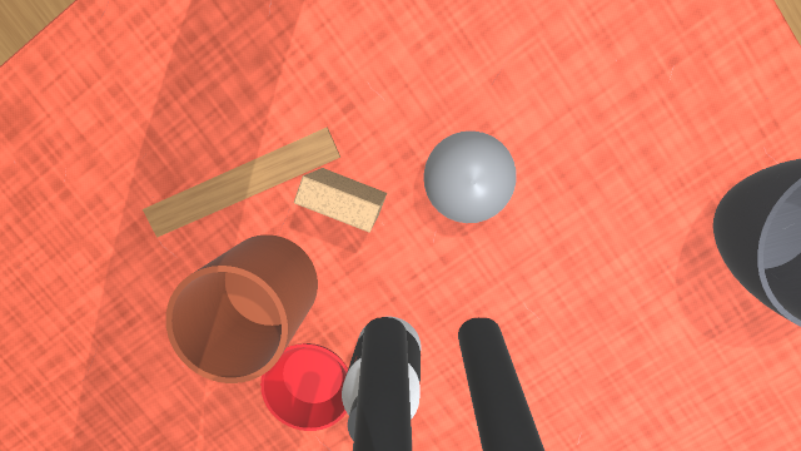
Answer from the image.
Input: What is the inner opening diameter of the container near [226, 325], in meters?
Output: 0.062
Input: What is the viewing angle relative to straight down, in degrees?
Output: 11
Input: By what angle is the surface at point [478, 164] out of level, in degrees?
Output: 21
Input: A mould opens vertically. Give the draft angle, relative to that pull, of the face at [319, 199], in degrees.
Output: 90
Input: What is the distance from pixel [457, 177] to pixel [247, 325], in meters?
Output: 0.184
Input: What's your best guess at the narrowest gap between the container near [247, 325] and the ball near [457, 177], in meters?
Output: 0.095
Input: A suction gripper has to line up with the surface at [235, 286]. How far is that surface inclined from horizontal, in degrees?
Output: 0
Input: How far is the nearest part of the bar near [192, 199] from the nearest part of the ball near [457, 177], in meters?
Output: 0.060
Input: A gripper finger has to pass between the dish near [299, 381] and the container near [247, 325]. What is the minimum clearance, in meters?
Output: 0.008
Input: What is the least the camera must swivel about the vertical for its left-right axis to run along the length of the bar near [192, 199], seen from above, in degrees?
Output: 23
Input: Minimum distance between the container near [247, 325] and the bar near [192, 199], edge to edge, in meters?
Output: 0.026
